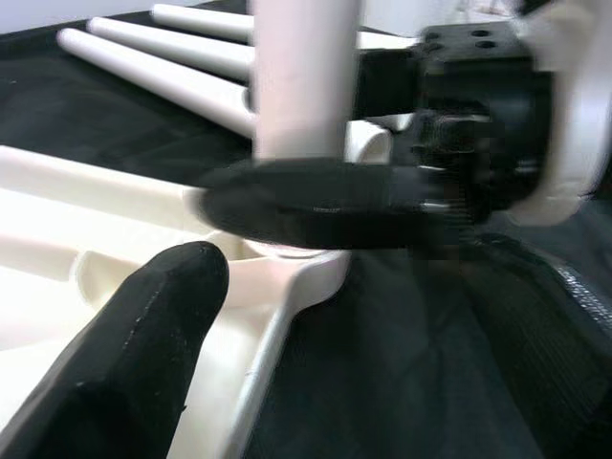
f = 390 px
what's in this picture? a black robot gripper is at a white tube standing at the corner of a white plastic piece, with more white tubes lying on dark cloth behind it.
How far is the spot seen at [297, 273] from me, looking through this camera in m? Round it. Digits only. 0.17
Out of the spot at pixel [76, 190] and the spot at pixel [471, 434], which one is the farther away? spot at pixel [76, 190]
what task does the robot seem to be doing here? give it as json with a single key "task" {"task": "fitting a white tube into the corner of a white plastic piece"}
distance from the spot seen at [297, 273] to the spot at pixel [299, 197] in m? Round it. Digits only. 0.08
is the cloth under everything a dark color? yes, the surface is covered in dark, blackish cloth.
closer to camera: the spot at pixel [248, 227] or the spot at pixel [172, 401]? spot at pixel [172, 401]
